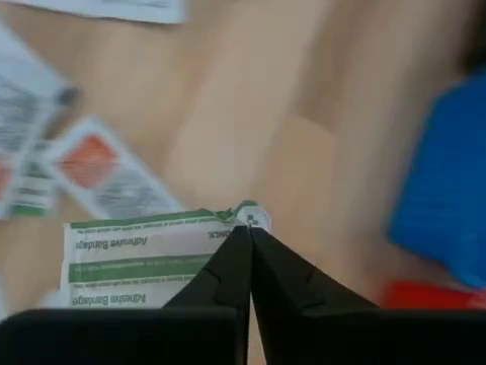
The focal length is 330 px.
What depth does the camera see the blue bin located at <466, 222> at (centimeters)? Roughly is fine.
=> 13
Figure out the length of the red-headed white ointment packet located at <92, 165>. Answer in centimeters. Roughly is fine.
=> 5
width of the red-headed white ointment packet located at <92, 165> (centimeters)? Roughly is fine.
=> 3
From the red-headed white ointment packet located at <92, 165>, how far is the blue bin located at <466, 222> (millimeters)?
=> 161
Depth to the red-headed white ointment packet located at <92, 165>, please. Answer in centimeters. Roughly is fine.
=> 15
